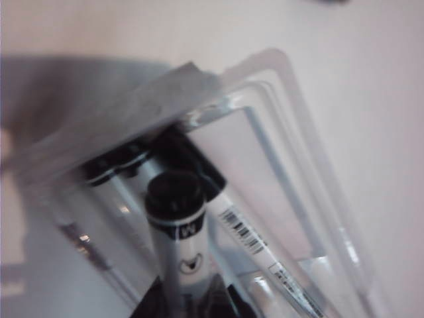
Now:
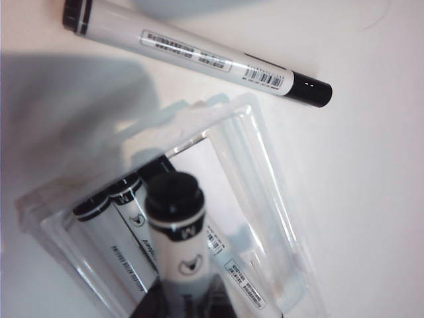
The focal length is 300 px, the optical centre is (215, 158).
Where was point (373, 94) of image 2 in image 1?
out of view
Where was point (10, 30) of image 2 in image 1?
out of view
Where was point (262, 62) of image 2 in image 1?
out of view
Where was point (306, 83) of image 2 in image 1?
out of view
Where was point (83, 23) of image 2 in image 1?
out of view
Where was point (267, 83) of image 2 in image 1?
out of view
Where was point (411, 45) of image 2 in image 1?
out of view
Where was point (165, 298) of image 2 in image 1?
on the gripper
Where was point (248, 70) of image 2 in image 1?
out of view
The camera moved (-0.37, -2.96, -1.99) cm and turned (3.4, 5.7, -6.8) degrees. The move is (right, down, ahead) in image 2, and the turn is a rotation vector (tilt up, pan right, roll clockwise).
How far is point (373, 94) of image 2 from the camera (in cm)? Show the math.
Match in image 1: out of view, so can't triangulate
Depth by eye ≈ 21.6 cm
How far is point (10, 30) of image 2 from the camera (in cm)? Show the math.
Match in image 1: out of view, so can't triangulate
Depth by eye ≈ 11.3 cm
